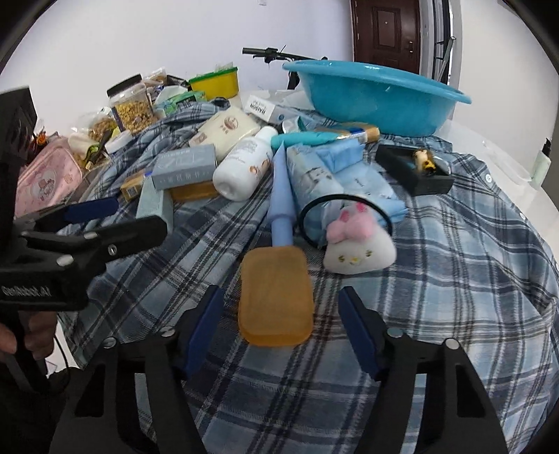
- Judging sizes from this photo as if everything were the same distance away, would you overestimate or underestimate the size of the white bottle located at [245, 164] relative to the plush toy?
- underestimate
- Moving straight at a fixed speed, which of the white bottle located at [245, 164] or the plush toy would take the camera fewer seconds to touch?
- the plush toy
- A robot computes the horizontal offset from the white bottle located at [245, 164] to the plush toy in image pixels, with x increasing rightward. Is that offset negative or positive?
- positive
